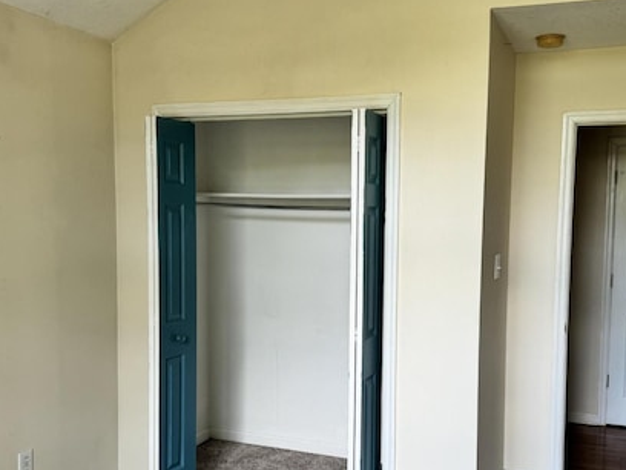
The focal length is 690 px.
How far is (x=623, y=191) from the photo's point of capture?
4923mm

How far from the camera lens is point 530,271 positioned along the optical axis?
12.2 ft

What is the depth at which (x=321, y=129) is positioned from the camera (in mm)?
4223

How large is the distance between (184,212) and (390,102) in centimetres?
121

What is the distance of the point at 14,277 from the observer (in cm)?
306

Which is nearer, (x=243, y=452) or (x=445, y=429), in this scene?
(x=445, y=429)

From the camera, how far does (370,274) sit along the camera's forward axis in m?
3.10

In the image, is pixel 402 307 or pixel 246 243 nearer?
pixel 402 307

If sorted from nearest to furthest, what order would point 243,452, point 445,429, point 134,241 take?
point 445,429, point 134,241, point 243,452

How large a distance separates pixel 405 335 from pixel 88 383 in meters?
1.64

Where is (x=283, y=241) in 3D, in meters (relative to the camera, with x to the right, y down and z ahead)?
(-0.19, 0.05, 4.37)

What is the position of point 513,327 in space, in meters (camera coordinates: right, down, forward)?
(1.11, 0.52, 3.76)

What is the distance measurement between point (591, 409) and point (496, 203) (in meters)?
2.55

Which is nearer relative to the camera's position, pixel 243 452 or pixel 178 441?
pixel 178 441

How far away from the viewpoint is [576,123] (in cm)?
362

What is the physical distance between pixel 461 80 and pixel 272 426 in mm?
2562

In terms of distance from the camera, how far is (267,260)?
174 inches

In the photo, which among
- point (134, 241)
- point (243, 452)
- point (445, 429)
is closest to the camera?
point (445, 429)

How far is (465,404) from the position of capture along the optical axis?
3.00 metres

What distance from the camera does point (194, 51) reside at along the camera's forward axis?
348cm

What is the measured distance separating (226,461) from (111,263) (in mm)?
1433

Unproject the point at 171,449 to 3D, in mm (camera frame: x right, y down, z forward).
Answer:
(-726, 1097, 3492)

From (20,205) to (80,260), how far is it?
445mm
